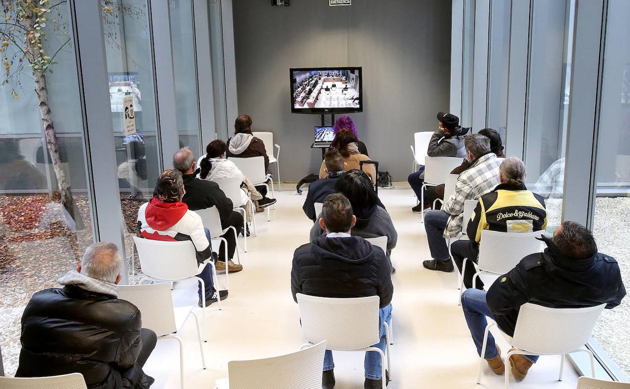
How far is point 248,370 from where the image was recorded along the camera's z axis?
2336 millimetres

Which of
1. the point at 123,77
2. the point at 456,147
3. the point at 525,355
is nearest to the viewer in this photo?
the point at 525,355

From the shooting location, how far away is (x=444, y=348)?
12.7 feet

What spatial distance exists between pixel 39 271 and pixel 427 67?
723 cm

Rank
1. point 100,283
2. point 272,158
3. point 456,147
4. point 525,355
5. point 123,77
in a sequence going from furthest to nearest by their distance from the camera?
point 272,158 > point 456,147 > point 123,77 > point 525,355 > point 100,283

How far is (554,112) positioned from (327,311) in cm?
347

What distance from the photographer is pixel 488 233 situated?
381cm

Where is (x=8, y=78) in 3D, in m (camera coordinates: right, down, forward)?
(-1.69, -0.64, 3.15)

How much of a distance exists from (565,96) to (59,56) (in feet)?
13.3

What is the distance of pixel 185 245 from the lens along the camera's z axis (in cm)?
394

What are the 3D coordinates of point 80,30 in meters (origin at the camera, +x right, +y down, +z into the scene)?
(-1.61, -1.12, 3.91)

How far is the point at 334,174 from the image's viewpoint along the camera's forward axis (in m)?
4.84

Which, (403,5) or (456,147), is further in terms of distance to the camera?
(403,5)

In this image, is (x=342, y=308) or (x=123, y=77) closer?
(x=342, y=308)

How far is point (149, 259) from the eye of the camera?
157 inches

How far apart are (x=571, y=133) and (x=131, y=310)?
2896 mm

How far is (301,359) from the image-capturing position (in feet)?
7.93

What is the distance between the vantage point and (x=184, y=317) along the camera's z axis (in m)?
3.49

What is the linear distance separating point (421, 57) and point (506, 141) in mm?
3523

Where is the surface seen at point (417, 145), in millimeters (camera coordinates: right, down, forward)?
(1518, -727, 8430)

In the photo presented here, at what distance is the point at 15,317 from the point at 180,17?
453cm

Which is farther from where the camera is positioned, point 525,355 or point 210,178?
point 210,178

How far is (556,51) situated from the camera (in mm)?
5148
